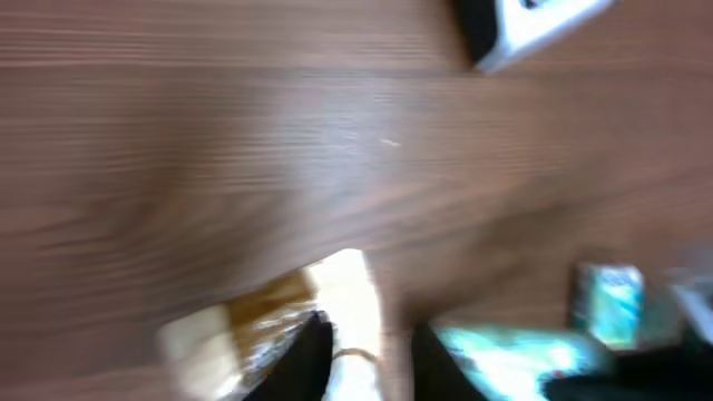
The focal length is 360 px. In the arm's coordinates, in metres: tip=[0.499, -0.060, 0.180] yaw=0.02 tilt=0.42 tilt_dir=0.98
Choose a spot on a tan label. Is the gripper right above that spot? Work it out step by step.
Tan label: pixel (279, 318)
Where the gripper would land: (296, 218)
Error right in the picture ≈ -0.015 m
Error up in the picture ≈ -0.070 m
Picture right, in the arm's axes = (cos(yaw), sin(yaw)) = (cos(0.02), sin(0.02)) = (1.000, 0.020)
Picture up, in the arm's axes = (-sin(yaw), cos(yaw)) = (-0.020, 1.000)
Move = error right * picture right + error up * picture up = -0.015 * (1.000, 0.020) + (-0.070) * (-0.020, 1.000) = (-0.014, -0.070) m
Goal = tip + move = (0.499, -0.060) + (-0.014, -0.070) = (0.485, -0.130) m
Distance to move = sqrt((-0.014)^2 + (-0.070)^2) = 0.071 m
Lined up (within 0.02 m)? 0.071 >= 0.02, so no
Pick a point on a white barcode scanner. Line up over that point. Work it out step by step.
White barcode scanner: pixel (524, 22)
Where the gripper would land: (296, 218)
Error right in the picture ≈ 0.140 m
Error up in the picture ≈ 0.133 m
Picture right, in the arm's axes = (cos(yaw), sin(yaw)) = (cos(0.02), sin(0.02)) = (1.000, 0.020)
Picture up, in the arm's axes = (-sin(yaw), cos(yaw)) = (-0.020, 1.000)
Move = error right * picture right + error up * picture up = 0.140 * (1.000, 0.020) + 0.133 * (-0.020, 1.000) = (0.137, 0.136) m
Goal = tip + move = (0.499, -0.060) + (0.137, 0.136) = (0.636, 0.076) m
Distance to move = sqrt(0.137^2 + 0.136^2) = 0.193 m
Lined up before moving (within 0.02 m)? 0.193 >= 0.02, so no
